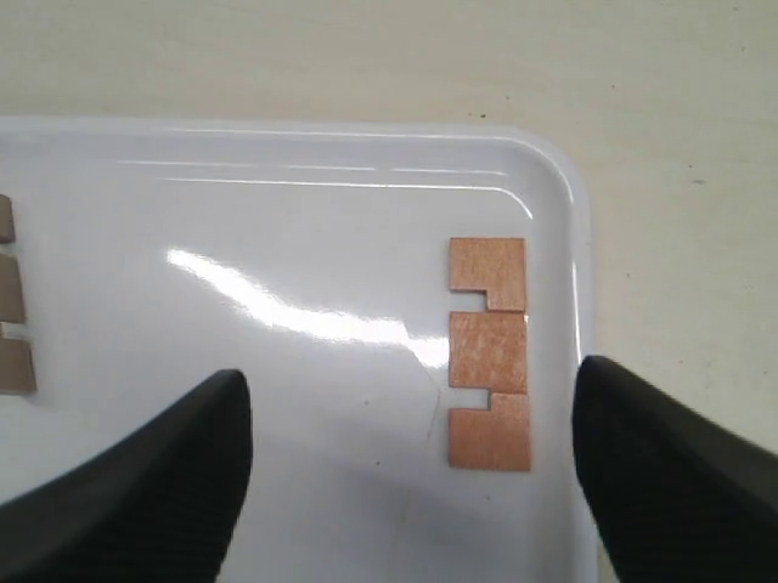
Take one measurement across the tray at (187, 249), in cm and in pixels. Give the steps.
Actual span ≈ 19.4 cm
Edges: (34, 350), (587, 350)
Span in pixels = 587 - 34 = 553 px
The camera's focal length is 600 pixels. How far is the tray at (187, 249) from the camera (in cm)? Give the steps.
Distance = focal length * actual span / span in pixels = 600 * 19.4 / 553 = 21.0 cm
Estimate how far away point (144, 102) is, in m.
0.238
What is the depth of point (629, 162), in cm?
21.6
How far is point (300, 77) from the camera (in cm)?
23.4
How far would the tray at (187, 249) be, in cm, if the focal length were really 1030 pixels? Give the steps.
Distance = focal length * actual span / span in pixels = 1030 * 19.4 / 553 = 36.1 cm
